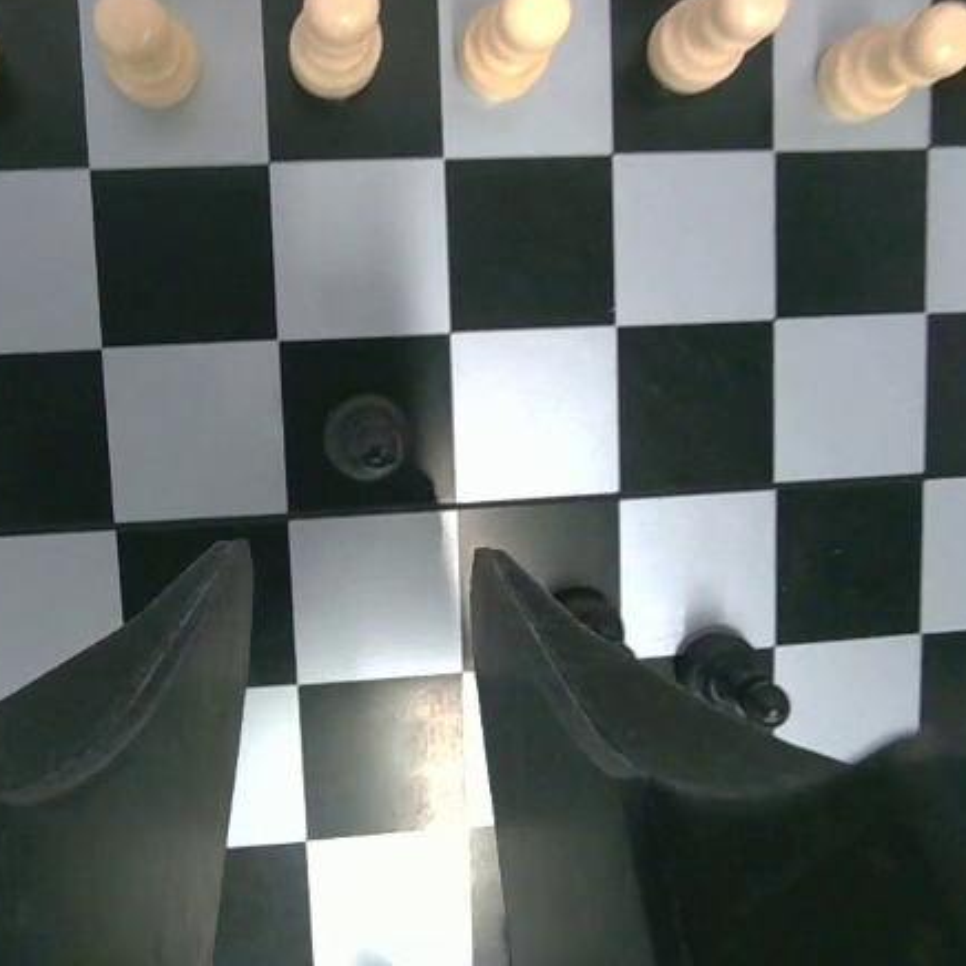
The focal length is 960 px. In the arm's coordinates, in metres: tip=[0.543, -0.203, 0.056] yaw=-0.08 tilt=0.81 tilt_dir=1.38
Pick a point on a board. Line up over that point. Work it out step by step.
Board: pixel (807, 366)
Going straight down, the gripper lands at: (349, 533)
Offset right in the image ≈ 0.089 m
Offset up in the image ≈ 0.031 m
Image right, in the arm's axes = (cos(yaw), sin(yaw)) = (cos(-0.08), sin(-0.08)) = (0.997, -0.080)
Image up, in the arm's axes = (-sin(yaw), cos(yaw)) = (0.080, 0.997)
Move = offset right × image right + offset up × image up = 0.089 × (0.997, -0.080) + 0.031 × (0.080, 0.997) = (0.091, 0.024) m
Target = tip + move = (0.543, -0.203) + (0.091, 0.024) = (0.634, -0.179) m
Distance to move = √(0.091² + 0.024²) = 0.094 m
Lined up before moving (within 0.02 m)? 0.094 ≥ 0.02, so no
